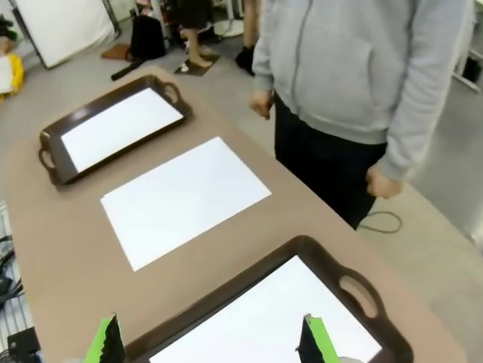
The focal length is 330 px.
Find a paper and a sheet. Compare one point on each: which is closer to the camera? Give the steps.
Paper: at (193, 192), depth ≈ 66.5 cm
Sheet: at (142, 113), depth ≈ 84.0 cm
Comparison: 66.5 < 84.0
Closer: paper
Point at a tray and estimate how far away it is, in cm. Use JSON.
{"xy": [56, 161], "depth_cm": 79.5}
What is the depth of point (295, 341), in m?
0.469
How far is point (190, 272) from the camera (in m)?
0.567
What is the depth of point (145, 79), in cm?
91.8
